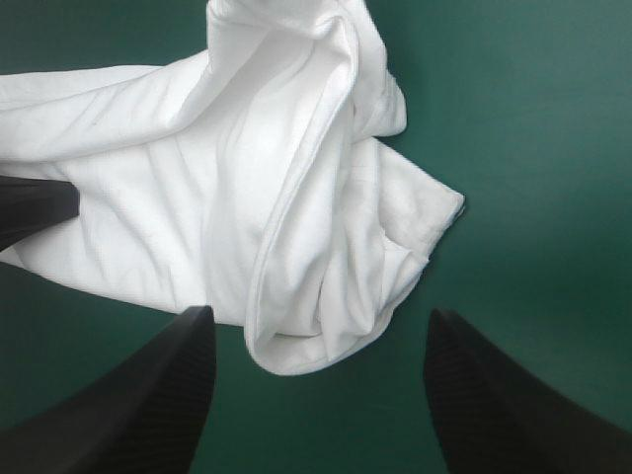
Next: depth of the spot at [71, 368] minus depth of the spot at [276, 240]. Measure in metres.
around 0.15m
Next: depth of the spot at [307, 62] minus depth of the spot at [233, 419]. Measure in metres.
around -0.06m
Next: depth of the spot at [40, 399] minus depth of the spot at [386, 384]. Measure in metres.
around 0.14m
